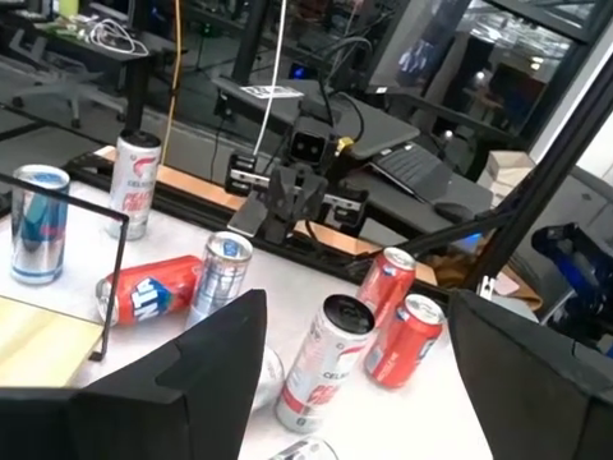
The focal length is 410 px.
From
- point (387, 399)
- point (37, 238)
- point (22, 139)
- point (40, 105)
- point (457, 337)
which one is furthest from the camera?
point (40, 105)

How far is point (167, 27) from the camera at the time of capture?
10.504 feet

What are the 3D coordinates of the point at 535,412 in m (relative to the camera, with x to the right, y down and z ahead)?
(0.039, 0.031, 0.069)

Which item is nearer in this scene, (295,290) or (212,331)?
(212,331)

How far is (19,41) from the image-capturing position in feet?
9.194

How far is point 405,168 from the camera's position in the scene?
1.179 metres

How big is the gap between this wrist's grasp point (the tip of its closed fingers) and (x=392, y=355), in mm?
453

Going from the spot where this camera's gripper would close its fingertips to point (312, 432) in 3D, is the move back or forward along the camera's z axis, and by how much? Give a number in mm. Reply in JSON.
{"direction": "forward", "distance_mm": 351}

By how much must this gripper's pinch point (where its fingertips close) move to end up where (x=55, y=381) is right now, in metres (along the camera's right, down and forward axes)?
(-0.232, 0.112, 0.254)

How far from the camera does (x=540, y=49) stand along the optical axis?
10.510ft

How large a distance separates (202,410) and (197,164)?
2.683 meters

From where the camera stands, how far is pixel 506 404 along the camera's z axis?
0.255 ft

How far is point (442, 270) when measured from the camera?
0.898 m

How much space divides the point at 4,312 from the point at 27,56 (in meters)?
3.410

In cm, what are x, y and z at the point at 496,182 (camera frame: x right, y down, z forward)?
(143.2, -36.1, 307.3)

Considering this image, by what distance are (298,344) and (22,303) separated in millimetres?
326

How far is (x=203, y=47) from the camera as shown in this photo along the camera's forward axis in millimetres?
3337

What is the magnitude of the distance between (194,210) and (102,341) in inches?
14.11

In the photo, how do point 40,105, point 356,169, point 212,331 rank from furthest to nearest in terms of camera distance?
point 40,105, point 356,169, point 212,331

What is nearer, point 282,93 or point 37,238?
point 37,238

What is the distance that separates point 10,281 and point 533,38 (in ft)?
12.360

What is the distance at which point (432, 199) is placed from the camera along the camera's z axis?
1089 millimetres

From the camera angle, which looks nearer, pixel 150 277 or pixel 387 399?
pixel 150 277

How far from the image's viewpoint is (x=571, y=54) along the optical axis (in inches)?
125.92

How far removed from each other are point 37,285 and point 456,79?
11.546ft

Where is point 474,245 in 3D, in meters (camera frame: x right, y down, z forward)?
(0.382, 0.036, 0.927)

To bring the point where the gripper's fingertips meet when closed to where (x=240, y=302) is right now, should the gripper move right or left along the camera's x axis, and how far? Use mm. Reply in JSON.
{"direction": "left", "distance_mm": 28}
